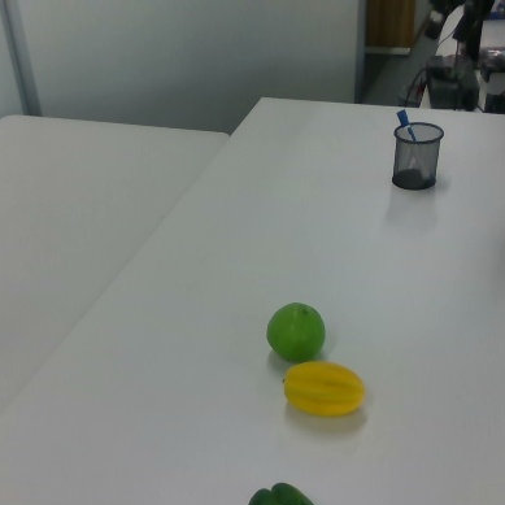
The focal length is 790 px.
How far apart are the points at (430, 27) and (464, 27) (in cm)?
9.8
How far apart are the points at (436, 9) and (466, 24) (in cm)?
10.3
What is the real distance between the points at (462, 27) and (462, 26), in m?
0.002
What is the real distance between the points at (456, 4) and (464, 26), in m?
0.092
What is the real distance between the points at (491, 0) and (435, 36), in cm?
12.7
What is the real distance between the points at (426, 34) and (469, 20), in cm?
9.8
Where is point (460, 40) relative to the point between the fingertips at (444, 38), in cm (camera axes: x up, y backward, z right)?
0.6, -2.9, 3.3
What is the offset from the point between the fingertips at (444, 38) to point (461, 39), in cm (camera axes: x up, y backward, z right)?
0.7, -2.7, 3.4
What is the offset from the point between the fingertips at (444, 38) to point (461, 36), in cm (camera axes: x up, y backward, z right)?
1.1, -2.6, 3.4
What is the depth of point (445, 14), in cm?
115.2
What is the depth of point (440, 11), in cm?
114.1
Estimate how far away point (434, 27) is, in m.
1.157
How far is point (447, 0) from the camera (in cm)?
112.1
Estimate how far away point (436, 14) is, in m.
1.151
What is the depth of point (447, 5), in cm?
112.6
